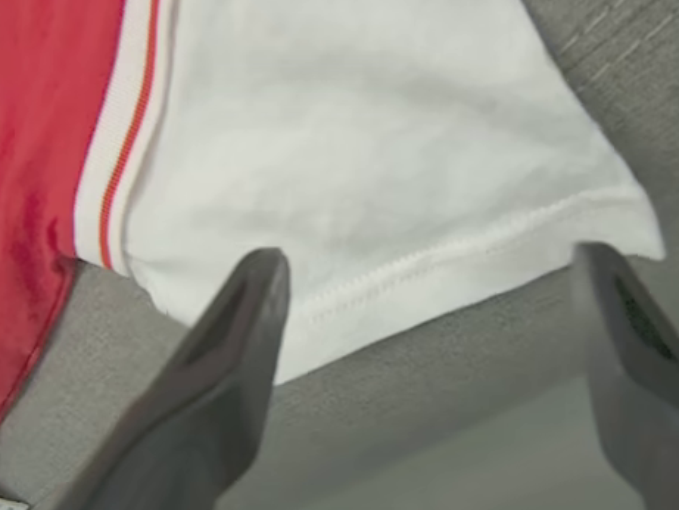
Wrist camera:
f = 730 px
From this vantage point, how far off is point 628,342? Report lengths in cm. 8.1 cm
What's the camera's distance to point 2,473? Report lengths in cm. 34.3 cm
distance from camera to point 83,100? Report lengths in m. 0.193 m
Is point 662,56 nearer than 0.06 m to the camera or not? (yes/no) no
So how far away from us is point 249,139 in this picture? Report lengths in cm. 16.7 cm
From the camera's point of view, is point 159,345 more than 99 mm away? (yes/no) yes
